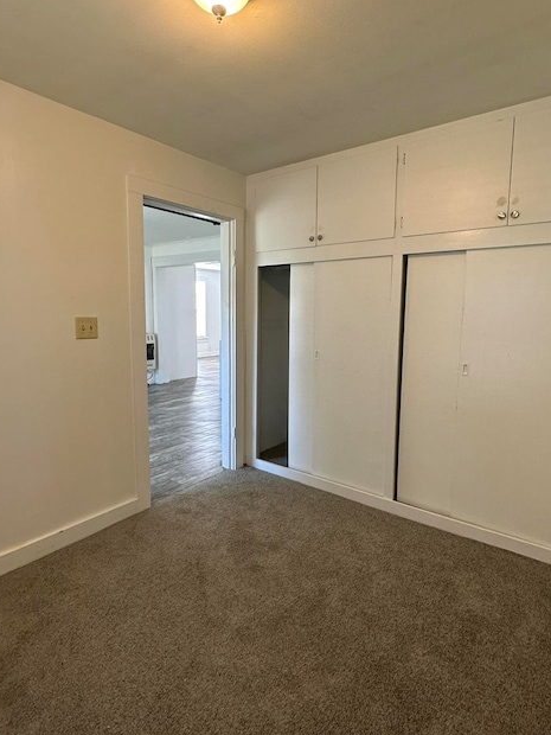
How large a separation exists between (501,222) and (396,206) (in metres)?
0.64

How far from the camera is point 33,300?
218cm

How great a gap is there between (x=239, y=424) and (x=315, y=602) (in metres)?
1.75

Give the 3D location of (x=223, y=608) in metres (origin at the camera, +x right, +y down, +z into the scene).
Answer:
(-0.23, 1.10, 1.91)

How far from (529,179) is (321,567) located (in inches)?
92.3

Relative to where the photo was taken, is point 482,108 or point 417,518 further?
point 417,518

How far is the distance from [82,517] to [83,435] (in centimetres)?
50

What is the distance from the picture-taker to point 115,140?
2410 millimetres

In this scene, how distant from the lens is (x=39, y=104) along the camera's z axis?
6.85ft

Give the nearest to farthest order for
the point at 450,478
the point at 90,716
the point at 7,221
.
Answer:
the point at 90,716, the point at 7,221, the point at 450,478

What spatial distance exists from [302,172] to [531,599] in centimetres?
293

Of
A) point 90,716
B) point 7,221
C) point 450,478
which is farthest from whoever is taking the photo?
point 450,478

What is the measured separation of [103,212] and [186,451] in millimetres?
2350

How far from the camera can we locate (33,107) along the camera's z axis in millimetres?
2067

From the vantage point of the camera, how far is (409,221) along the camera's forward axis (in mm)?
2486

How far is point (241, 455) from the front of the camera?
140 inches

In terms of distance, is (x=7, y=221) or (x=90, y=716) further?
(x=7, y=221)

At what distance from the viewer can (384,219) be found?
8.50 feet

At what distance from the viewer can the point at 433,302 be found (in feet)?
8.25

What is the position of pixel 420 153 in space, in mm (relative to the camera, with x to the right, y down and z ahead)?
(894, -1321, 2403)

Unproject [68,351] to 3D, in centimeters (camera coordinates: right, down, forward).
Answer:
(-119, -10, 235)

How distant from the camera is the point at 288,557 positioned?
2282mm

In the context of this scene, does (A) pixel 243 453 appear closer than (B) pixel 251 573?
No
